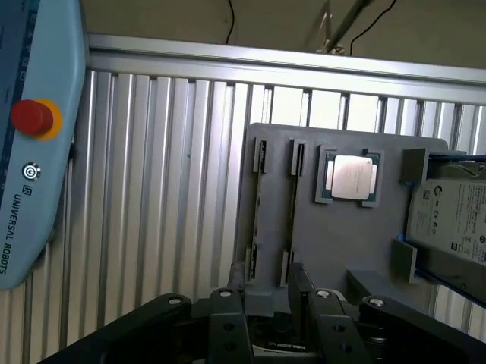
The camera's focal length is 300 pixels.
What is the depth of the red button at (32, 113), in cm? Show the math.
Actual span ≈ 2.9 cm
Endpoints: (32, 100), (32, 135)
Apparent span = 135 - 100 = 35 px
Depth = focal length · actual span / apparent span = 300 · 2.9 / 35 = 24.9 cm
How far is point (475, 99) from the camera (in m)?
0.309
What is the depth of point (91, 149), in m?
0.313
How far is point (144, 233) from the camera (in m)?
0.319
